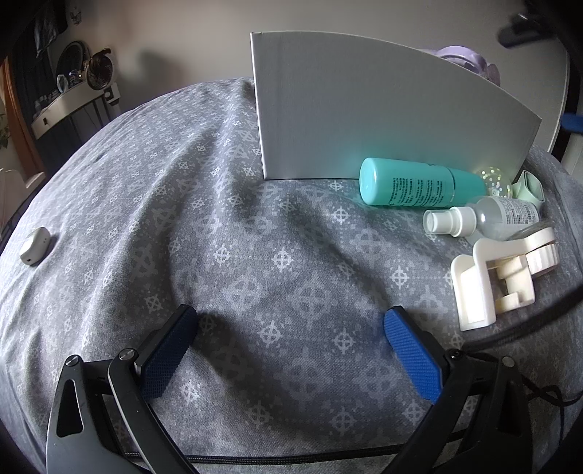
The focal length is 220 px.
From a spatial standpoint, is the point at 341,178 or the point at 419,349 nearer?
the point at 419,349

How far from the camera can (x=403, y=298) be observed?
0.119m

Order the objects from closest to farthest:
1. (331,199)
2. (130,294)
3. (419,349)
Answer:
(419,349) → (130,294) → (331,199)

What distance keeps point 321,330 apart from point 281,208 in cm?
8.5

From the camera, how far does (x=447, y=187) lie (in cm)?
13.9

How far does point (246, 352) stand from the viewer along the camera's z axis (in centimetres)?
10.4

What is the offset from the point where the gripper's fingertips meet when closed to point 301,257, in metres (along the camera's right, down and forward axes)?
(0.007, -0.024, 0.002)

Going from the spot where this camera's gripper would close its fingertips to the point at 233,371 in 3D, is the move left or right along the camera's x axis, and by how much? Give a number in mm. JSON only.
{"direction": "left", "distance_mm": 30}

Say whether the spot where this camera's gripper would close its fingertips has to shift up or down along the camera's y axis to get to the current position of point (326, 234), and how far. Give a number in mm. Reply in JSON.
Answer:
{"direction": "up", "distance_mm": 38}

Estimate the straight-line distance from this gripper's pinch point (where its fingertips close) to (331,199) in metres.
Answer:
0.075

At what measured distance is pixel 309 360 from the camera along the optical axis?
0.101 metres

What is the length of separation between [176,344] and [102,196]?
0.655 ft

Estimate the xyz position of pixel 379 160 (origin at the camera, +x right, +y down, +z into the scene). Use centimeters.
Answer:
(6.2, -5.5, 14.2)

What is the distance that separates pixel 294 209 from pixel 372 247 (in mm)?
59

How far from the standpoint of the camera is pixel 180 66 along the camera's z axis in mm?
677

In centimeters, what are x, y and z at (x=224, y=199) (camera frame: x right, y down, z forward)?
(-4.9, -2.9, 15.8)

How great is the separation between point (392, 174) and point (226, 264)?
0.124 metres

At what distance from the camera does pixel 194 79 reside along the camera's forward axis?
73.9 centimetres

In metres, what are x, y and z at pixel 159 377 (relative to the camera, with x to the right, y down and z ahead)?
(-0.049, 0.051, 0.060)

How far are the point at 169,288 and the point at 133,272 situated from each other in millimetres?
29

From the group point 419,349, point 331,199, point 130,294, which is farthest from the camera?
point 331,199

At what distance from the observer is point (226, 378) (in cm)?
9.4

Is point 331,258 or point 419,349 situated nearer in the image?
point 419,349

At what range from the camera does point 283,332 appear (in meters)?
0.109

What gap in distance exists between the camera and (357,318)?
0.113m

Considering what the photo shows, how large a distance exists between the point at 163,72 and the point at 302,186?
1080 millimetres

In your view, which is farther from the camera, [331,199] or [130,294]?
[331,199]
